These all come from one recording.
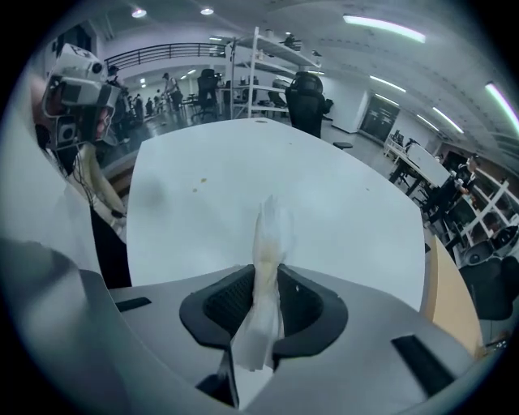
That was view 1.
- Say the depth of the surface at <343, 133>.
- 433.1 cm
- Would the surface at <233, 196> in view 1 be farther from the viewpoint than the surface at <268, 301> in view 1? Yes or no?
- Yes
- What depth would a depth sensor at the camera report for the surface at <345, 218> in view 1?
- 17.6 cm
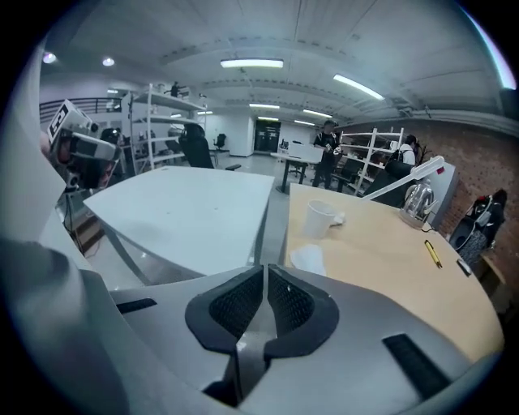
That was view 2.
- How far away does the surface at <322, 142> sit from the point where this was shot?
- 217.2 cm
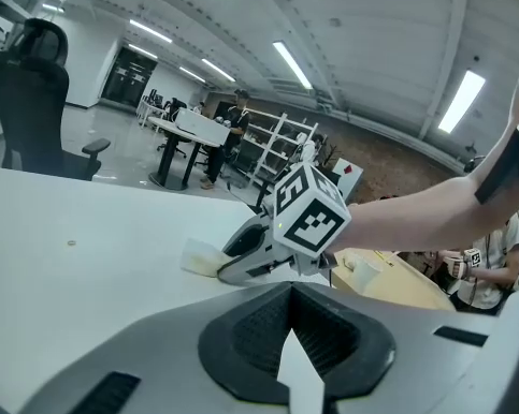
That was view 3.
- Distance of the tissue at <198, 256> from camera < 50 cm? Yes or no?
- Yes
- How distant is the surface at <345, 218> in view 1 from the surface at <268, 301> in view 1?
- 16.3 cm
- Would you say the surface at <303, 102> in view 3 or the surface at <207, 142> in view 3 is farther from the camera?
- The surface at <303, 102> in view 3
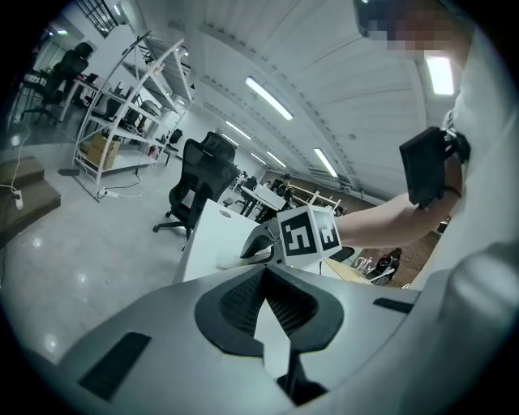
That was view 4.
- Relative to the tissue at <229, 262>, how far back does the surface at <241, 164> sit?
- 524.8 cm
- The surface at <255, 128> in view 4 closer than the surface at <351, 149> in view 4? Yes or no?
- No
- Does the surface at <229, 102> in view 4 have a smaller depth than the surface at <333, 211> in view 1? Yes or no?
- No
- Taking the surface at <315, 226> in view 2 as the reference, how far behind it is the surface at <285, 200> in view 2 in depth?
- 199.9 cm
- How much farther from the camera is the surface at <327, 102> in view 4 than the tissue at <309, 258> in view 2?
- 144.8 cm
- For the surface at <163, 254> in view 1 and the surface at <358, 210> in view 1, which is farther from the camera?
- The surface at <358, 210> in view 1
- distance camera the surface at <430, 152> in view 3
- 197.5 cm
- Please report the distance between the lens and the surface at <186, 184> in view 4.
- 96.3 cm
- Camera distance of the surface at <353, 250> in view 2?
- 24.5 cm
